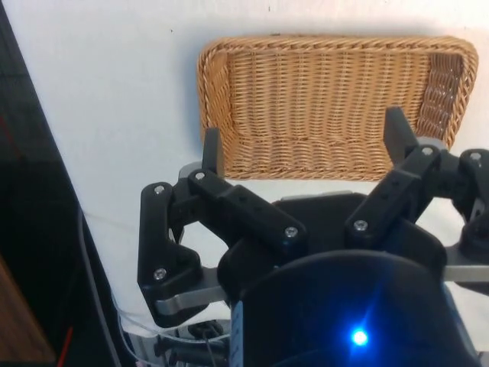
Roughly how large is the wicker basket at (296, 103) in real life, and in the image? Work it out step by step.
Physical span ≈ 29.6 cm
Opposite edges: (200, 106), (464, 108)
Span in the image = √((464 - 200)² + (108 - 106)²) = 264 px
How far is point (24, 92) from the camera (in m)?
1.456
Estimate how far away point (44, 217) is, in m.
1.462
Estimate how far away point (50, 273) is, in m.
1.292
